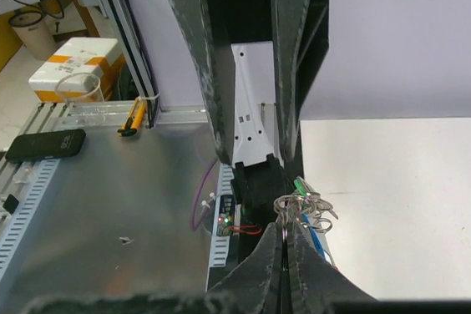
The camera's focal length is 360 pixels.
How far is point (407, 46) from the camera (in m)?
0.734
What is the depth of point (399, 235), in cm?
62.0
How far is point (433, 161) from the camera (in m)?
0.728
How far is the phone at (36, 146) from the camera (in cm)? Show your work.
Actual size ≈ 16.1 cm
Opposite edges: (7, 150), (85, 141)
Size in pixels = √((85 - 7)² + (150 - 141)²) = 79 px
Depth = focal length · actual size / size in pixels = 360 · 16.1 / 79 = 73.4 cm
